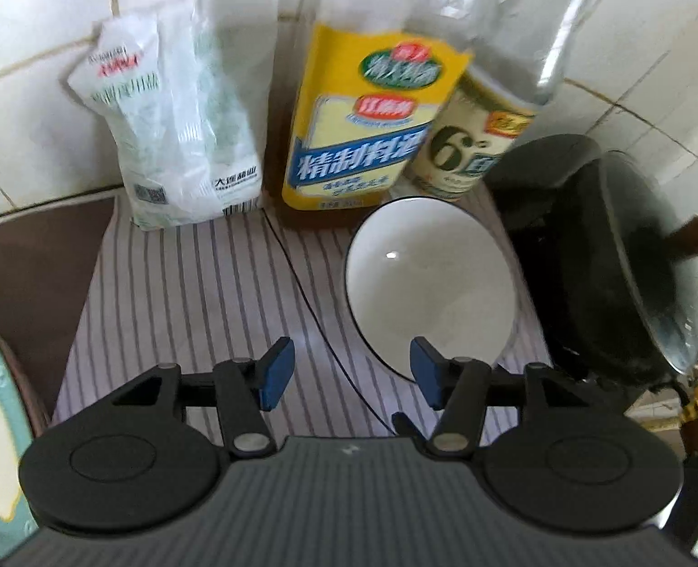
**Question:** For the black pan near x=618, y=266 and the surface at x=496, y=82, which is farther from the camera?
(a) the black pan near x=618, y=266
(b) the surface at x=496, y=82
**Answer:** (a)

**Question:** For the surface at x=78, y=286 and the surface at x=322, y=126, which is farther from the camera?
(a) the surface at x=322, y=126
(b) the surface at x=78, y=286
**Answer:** (b)

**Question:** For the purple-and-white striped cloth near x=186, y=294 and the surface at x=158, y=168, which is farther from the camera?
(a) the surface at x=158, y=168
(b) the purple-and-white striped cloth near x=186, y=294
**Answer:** (b)

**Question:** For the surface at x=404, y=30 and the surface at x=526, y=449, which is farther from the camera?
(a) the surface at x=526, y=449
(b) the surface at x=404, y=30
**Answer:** (b)

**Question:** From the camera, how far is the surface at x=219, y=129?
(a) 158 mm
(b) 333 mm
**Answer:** (a)

